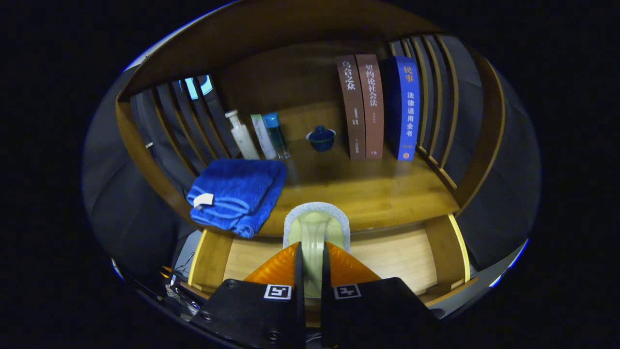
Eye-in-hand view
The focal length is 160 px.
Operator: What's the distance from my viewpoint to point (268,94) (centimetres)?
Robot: 37.8 centimetres
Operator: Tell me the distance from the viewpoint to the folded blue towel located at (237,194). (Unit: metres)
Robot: 0.240 metres
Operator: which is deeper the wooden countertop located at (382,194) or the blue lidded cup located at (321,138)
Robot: the blue lidded cup
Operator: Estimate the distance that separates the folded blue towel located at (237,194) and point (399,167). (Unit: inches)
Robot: 12.6 inches
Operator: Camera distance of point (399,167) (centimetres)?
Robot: 30.3 centimetres
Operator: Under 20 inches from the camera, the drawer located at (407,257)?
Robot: yes
